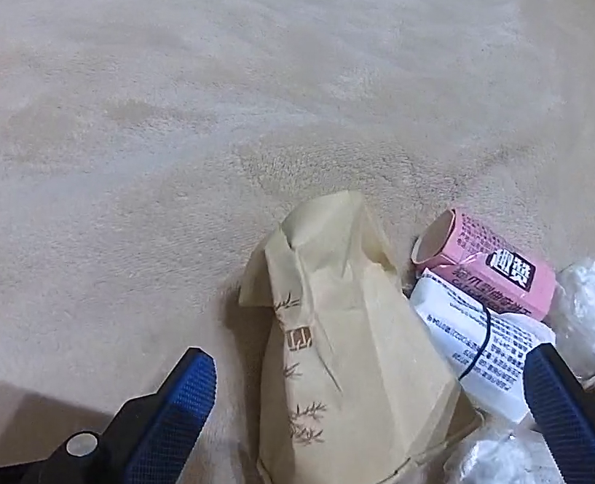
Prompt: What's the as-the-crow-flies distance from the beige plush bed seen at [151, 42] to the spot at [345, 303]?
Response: It's about 16.9 centimetres.

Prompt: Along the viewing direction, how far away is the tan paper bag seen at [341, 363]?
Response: 11.8 centimetres, roughly.

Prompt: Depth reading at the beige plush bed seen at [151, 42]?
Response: Estimated at 20.7 centimetres.

